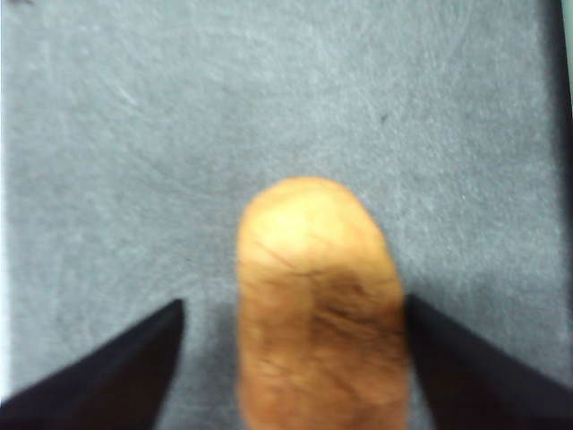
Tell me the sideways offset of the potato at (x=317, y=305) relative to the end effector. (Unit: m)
0.006m to the right
